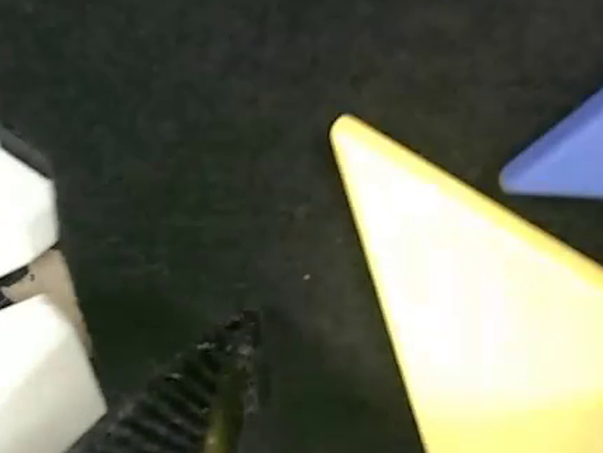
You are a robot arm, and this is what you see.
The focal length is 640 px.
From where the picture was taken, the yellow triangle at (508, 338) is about 110 mm away.
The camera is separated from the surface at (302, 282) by 123 mm.
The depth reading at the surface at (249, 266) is 124 mm.
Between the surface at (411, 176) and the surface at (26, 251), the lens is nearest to the surface at (411, 176).
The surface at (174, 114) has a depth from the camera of 113 mm.
